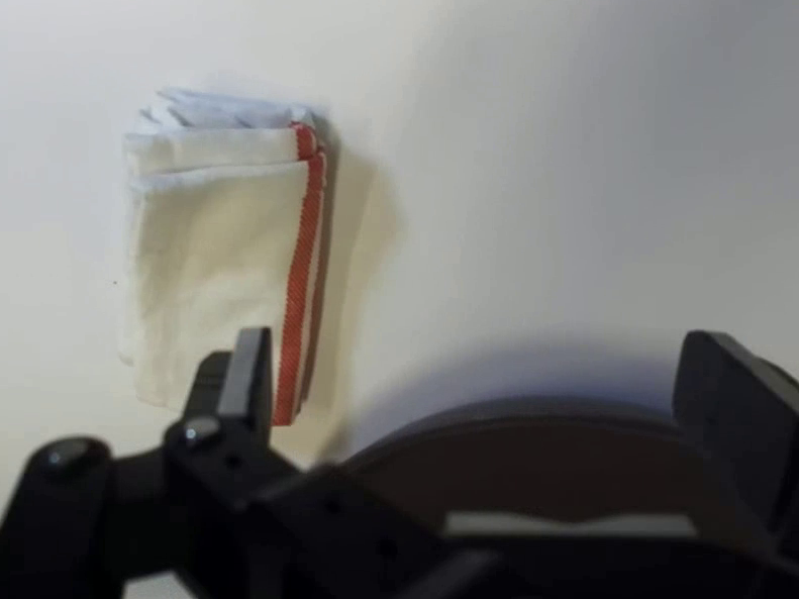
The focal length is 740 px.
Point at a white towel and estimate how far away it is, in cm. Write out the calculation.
Location: (225, 159)
Opposite edges: (129, 253), (320, 261)
Apparent size = sqrt((320 - 129)**2 + (261 - 253)**2) = 191 px
Actual size ~ 9.0 cm
Depth = focal length * actual size / apparent size = 740 * 9.0 / 191 = 34.9 cm
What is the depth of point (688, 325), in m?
0.327
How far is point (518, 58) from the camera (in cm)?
30.2
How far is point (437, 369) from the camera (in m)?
0.370
